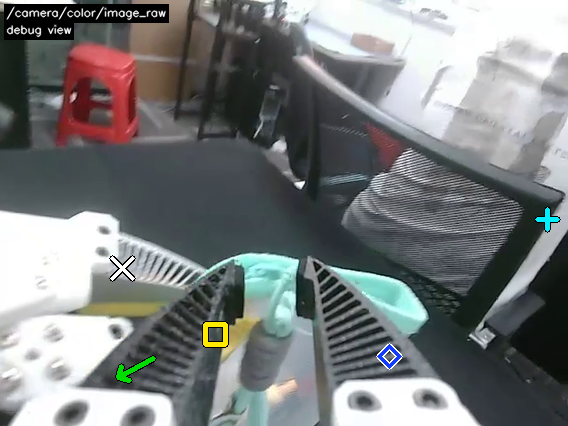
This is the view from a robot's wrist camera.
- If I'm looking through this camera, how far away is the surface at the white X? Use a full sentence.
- The picture puts the surface at the white X at a depth of 5.7 inches.
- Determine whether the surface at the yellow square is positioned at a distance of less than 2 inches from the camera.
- No
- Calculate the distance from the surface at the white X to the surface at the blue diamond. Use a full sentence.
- The vector from the surface at the white X to the surface at the blue diamond has a length of 3.9 inches.
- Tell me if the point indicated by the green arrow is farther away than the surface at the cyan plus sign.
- No
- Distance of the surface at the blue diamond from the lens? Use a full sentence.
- The camera is separated from the surface at the blue diamond by 3.3 inches.
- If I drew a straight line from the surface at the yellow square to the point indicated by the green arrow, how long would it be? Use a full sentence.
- The vector from the surface at the yellow square to the point indicated by the green arrow has a length of 1.0 inches.
